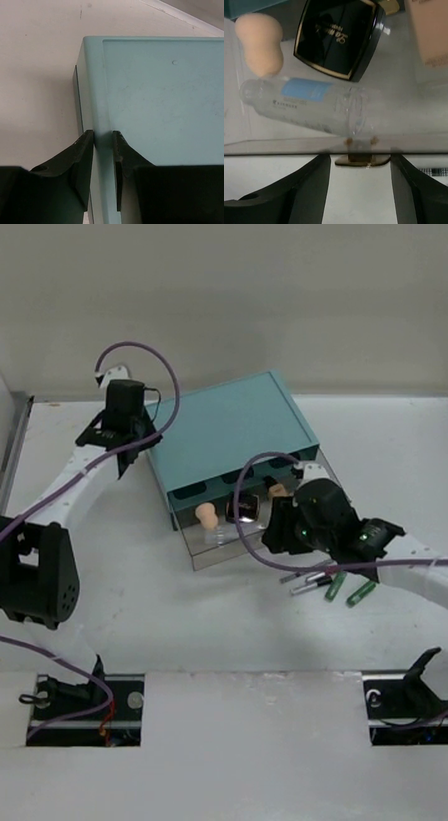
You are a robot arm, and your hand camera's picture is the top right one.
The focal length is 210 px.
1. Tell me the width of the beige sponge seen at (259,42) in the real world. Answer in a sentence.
It's about 3.5 centimetres across.
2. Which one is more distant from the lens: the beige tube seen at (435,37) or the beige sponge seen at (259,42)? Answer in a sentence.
It's the beige sponge.
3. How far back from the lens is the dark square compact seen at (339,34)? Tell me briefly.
About 16.4 centimetres from the camera.
